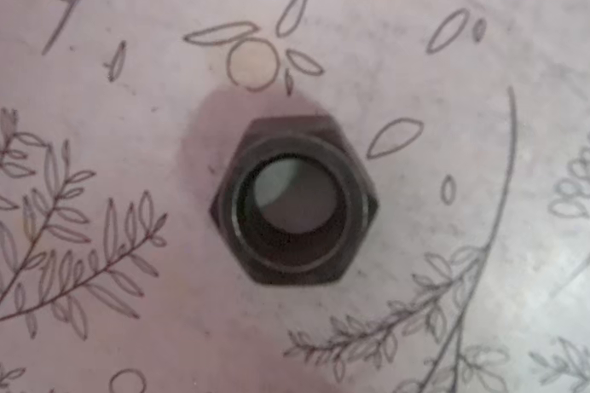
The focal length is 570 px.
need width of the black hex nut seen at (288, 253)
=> 2.0cm.
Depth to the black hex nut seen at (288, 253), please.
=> 7.9cm.
